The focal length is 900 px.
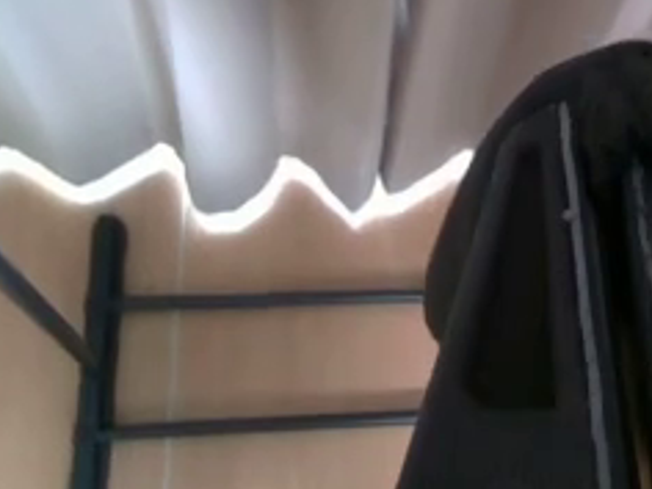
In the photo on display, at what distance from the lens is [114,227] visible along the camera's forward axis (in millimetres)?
1256

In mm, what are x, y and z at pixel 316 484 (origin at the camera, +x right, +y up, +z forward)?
(-6, -300, 1188)

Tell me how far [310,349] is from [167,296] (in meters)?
0.192

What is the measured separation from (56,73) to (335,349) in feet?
1.620

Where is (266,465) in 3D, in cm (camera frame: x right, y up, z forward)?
(-6.7, -27.4, 119.4)

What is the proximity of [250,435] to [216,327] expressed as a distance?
143 millimetres

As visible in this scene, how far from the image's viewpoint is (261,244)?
4.149ft

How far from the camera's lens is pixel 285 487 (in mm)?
1187

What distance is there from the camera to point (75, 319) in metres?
1.225

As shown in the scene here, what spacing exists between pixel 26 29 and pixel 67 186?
1.371ft

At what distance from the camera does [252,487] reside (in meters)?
1.186

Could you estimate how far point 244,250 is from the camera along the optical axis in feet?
4.143

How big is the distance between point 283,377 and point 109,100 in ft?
1.358

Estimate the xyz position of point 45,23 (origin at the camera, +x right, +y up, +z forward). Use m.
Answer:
(-0.244, 0.200, 0.863)

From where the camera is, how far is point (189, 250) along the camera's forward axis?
1260 mm

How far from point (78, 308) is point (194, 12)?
515 millimetres

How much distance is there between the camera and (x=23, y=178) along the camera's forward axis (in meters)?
1.287

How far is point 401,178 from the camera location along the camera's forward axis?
1.212 m
